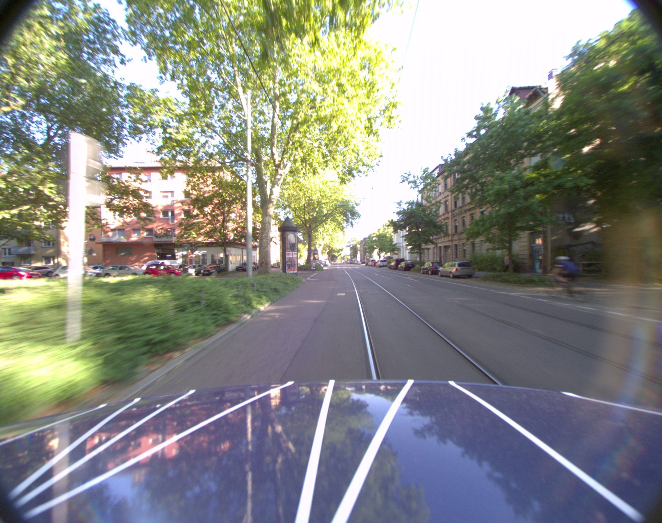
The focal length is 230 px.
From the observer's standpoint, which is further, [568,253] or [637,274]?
[568,253]

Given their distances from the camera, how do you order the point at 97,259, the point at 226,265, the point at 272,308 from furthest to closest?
1. the point at 97,259
2. the point at 226,265
3. the point at 272,308

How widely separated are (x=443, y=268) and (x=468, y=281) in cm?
429

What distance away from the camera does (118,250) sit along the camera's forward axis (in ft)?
116

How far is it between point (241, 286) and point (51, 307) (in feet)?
17.5

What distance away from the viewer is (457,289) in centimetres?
1255

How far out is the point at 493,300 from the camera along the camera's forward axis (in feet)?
29.9

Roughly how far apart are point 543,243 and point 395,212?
14.3 metres

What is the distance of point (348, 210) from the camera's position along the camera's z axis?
3383 centimetres

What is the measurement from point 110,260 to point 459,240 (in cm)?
5088

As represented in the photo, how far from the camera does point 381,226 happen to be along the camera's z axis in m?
60.9

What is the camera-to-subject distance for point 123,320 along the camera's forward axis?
3573 mm

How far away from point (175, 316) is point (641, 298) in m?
16.0

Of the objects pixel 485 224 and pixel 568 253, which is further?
pixel 568 253

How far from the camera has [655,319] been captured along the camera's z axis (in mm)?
6367

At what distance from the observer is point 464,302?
343 inches

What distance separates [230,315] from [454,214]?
34.1m

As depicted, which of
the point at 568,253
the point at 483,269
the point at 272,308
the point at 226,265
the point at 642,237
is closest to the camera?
the point at 272,308

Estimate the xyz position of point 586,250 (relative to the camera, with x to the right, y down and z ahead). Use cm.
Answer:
(1986, -107, 1817)

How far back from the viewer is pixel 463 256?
3108 centimetres

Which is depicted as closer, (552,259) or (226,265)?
(552,259)

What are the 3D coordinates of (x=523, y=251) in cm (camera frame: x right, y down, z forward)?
(1722, -117, 2095)

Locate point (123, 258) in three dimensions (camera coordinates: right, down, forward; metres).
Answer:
(-31.56, -0.91, 35.16)
